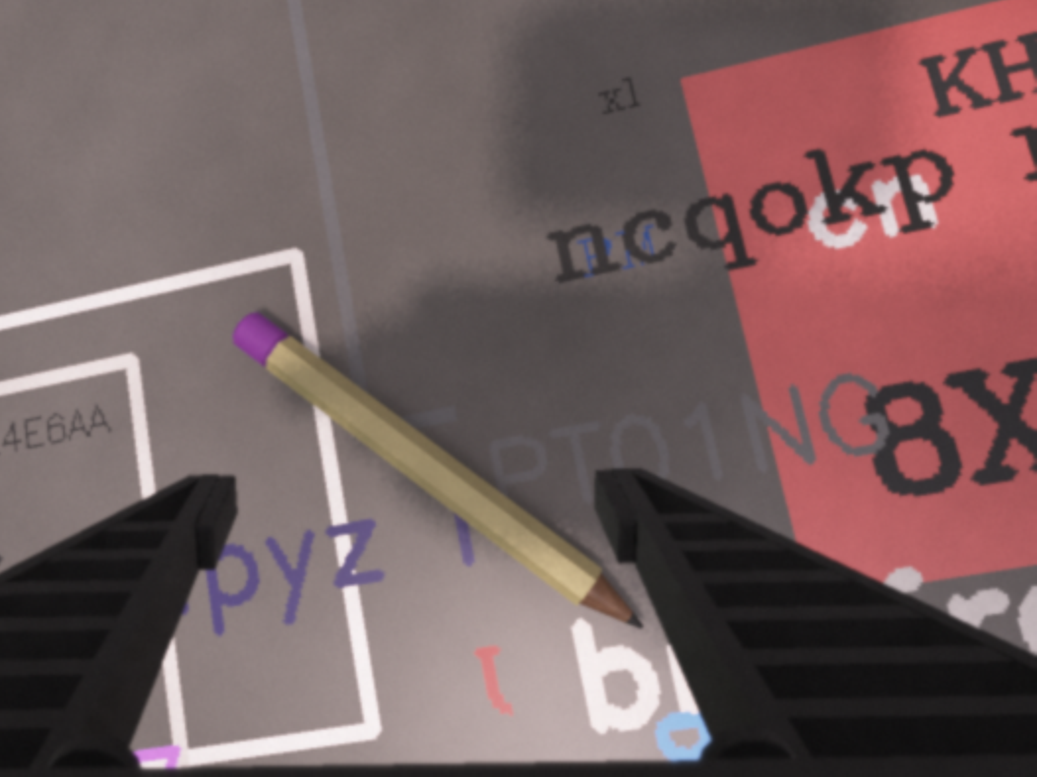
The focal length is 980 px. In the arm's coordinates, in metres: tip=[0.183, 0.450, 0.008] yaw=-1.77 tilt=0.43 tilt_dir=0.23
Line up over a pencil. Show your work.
Pencil: pixel (431, 469)
Going straight down, the gripper lands at: (489, 480)
Offset right in the picture ≈ -0.012 m
Offset up in the picture ≈ 0.002 m
Picture right, in the arm's axes = (cos(yaw), sin(yaw)) = (cos(-1.77), sin(-1.77)) = (-0.198, -0.980)
Picture up, in the arm's axes = (-sin(yaw), cos(yaw)) = (0.980, -0.198)
Move = offset right × picture right + offset up × picture up = -0.012 × (-0.198, -0.980) + 0.002 × (0.980, -0.198) = (0.004, 0.011) m
Goal = tip + move = (0.183, 0.450) + (0.004, 0.011) = (0.187, 0.461) m
Length of the move = √(0.004² + 0.011²) = 0.012 m
Lined up to begin with (within 0.02 m)? 0.012 < 0.02, so yes
